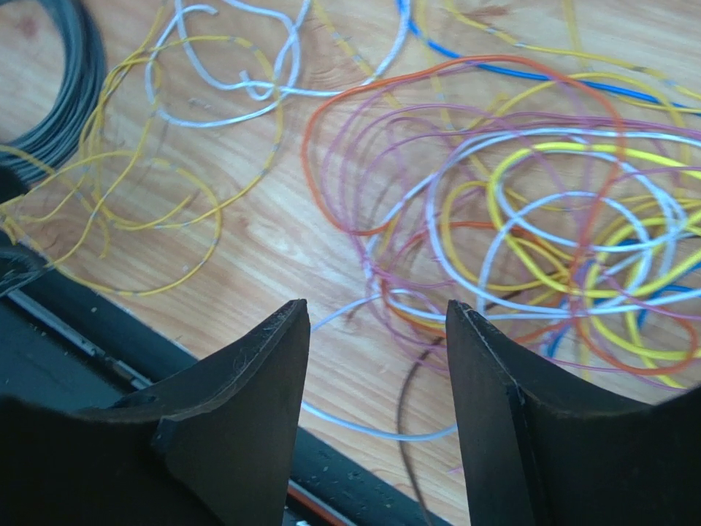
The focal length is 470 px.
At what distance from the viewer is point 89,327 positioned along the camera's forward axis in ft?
0.907

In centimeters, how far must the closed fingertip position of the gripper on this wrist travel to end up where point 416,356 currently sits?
6.5

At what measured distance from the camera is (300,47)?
0.734ft

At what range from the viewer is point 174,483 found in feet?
0.194

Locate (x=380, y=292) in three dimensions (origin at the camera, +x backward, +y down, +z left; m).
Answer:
(-0.209, 0.013, -0.014)

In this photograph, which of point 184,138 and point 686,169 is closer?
point 686,169

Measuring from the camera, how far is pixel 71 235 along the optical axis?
0.273 meters

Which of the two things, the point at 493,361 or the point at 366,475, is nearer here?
the point at 493,361

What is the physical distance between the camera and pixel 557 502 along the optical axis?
0.197 feet

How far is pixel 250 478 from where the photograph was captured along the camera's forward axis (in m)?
0.087

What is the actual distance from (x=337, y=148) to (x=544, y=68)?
0.309 feet

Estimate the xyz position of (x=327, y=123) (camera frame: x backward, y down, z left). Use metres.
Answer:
(-0.220, -0.065, 0.010)

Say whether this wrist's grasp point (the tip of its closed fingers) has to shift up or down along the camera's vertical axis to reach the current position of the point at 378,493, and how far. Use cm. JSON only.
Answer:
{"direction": "down", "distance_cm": 8.9}

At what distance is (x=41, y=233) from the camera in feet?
0.922

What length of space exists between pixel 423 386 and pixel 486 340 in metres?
0.107

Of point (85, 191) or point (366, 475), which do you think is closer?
point (366, 475)

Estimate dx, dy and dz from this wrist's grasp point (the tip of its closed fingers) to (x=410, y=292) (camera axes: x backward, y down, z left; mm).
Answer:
(-54, -4, -18)

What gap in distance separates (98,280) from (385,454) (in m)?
0.181

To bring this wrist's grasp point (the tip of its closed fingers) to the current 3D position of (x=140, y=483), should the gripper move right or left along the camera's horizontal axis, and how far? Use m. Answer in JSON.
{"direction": "left", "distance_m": 0.032}

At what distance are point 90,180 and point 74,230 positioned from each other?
1.20 inches

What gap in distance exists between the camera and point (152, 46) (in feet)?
0.831

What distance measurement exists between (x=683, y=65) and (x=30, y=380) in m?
0.362

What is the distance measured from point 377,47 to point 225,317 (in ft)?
0.486

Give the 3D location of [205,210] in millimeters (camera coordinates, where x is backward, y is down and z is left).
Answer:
(-243, -27, 73)

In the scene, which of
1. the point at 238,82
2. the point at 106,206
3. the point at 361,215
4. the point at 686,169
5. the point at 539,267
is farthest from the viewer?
the point at 106,206

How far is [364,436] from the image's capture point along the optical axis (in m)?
0.215

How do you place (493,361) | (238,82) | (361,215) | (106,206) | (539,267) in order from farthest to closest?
1. (106,206)
2. (238,82)
3. (361,215)
4. (539,267)
5. (493,361)
